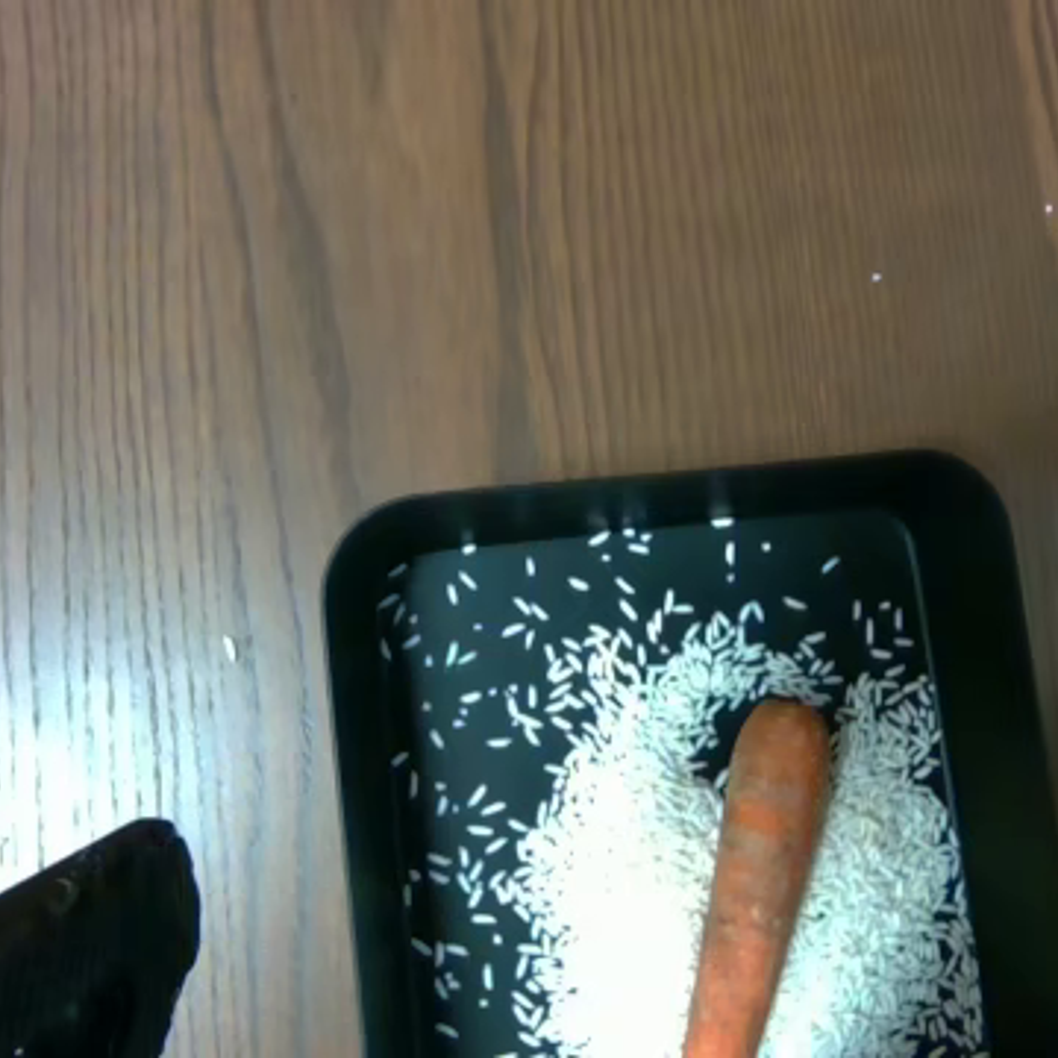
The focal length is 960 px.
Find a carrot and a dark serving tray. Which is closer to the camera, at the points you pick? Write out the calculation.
Carrot: pixel (783, 747), depth ≈ 26.4 cm
Dark serving tray: pixel (900, 512), depth ≈ 29.9 cm
Depths: 26.4 < 29.9
Answer: carrot
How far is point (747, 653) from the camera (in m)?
0.289
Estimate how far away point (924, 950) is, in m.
0.287
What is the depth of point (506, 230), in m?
0.297
